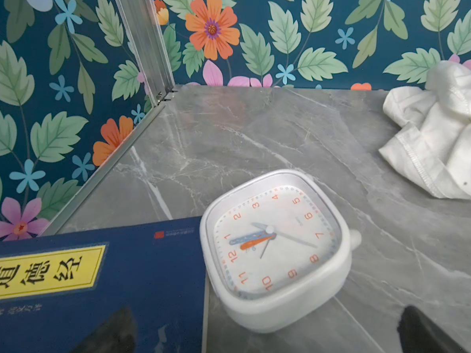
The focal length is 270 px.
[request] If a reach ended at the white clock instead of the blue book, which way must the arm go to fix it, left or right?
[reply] Left.
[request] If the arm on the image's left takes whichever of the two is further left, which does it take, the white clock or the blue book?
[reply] The blue book.
